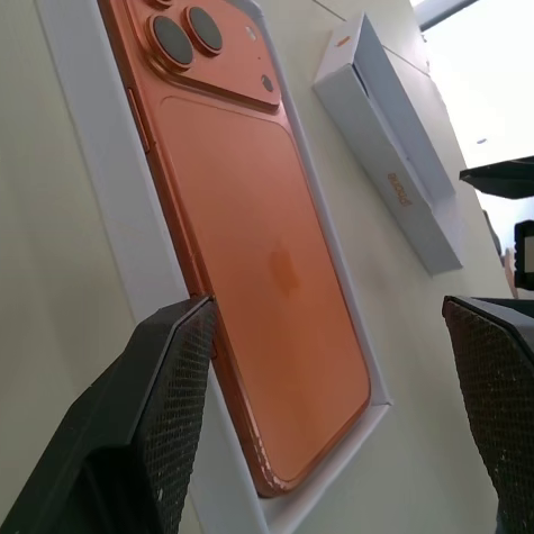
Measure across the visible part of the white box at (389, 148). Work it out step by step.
Physical size ~ 19.7 cm
Endpoints: (332, 35), (451, 269)
Size in the image = sqrt((451 - 332)**2 + (269 - 35)**2) = 263 px
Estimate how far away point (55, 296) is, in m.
0.11
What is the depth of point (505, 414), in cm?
7.3
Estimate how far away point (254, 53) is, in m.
0.17
